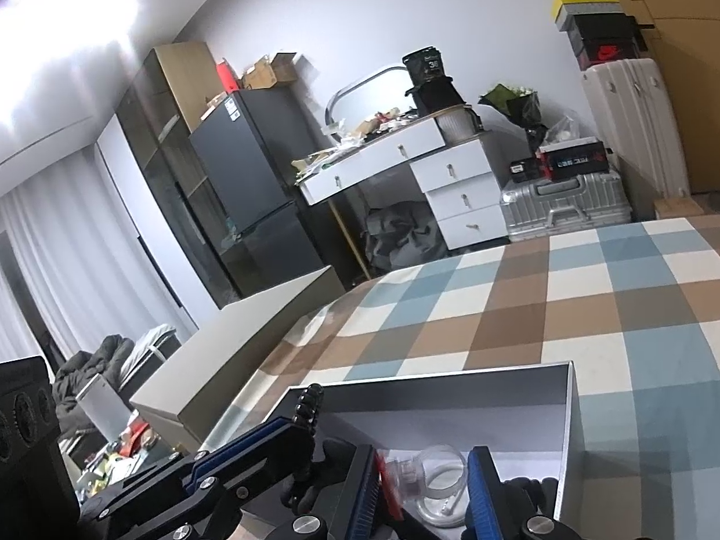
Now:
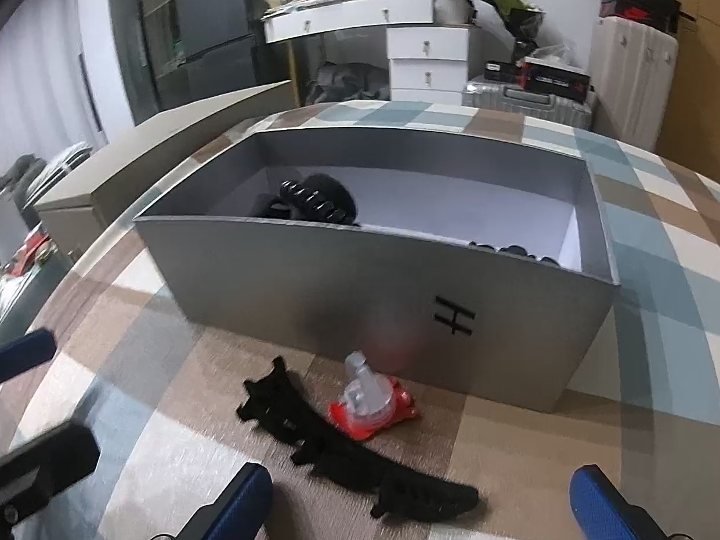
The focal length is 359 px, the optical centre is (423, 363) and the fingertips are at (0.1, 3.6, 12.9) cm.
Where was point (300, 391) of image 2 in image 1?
out of view
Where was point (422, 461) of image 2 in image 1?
out of view
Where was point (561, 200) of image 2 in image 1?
[555, 404]
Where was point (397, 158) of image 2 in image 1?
[418, 401]
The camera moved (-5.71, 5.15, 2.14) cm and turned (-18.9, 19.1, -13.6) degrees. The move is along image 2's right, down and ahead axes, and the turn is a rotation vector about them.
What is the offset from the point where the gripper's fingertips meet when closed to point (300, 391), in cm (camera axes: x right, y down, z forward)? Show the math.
Same point in image 1: out of view, so can't triangulate
Depth by eye ≈ 13.4 cm
Right of the camera ≈ -4.8 cm
Down from the camera ≈ 1.1 cm
From the fingertips = (right, down, depth) - fingertips = (-4.8, 1.1, 13.4) - (0.1, 3.6, 12.9) = (-4.9, -2.5, 0.5) cm
Is that point where the fingertips would close? no
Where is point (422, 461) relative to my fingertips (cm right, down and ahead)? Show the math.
Same point in image 1: out of view, so can't triangulate
Depth by eye ≈ 11.9 cm
Right of the camera ≈ 0.0 cm
Down from the camera ≈ 3.4 cm
From the fingertips = (right, down, depth) - fingertips = (0.0, 3.4, 11.9) - (0.1, 3.6, 12.9) = (-0.1, -0.2, -1.0) cm
Is that point where the fingertips would close? yes
